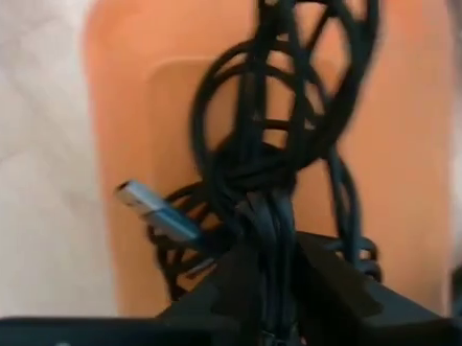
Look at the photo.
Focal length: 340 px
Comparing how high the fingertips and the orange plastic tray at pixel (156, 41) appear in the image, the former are lower.
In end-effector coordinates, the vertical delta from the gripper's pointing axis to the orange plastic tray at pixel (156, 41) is 2.6 in up.
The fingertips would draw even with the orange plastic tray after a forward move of 3.2 in.
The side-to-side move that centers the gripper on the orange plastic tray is 2.0 in to the left.
